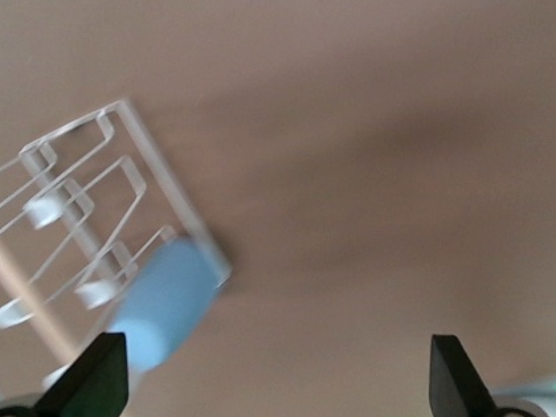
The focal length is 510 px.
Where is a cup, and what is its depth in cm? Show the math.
Position in the image: (163, 299)
Endpoints: (131, 282), (193, 329)
Apparent size = √((193 - 131)² + (329 - 282)²) = 78 px
Real size ≈ 7.5 cm
Distance from the camera = focal length × real size / apparent size = 510 × 7.5 / 78 = 49.0 cm
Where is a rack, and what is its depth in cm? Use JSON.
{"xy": [137, 139], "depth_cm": 52.6}
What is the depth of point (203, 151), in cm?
52.6
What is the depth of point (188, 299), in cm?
48.6
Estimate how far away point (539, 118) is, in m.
0.482
